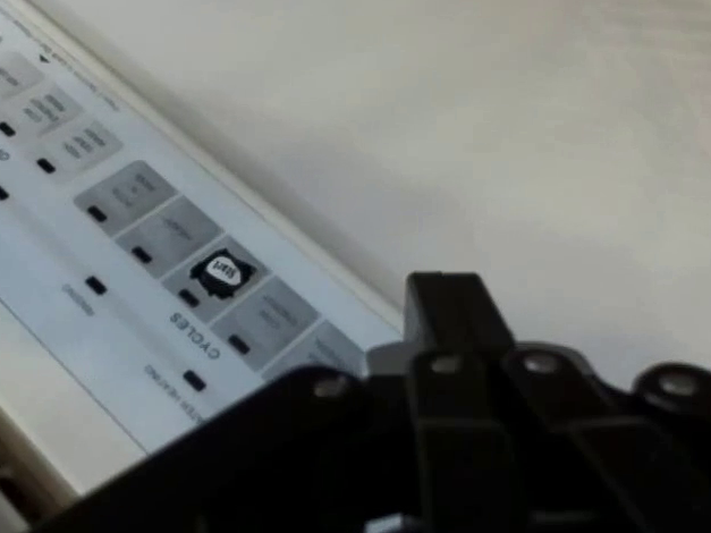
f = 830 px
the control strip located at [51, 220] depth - 8.5 inches
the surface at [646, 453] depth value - 4.0 inches
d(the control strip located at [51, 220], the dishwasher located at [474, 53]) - 7.9 inches
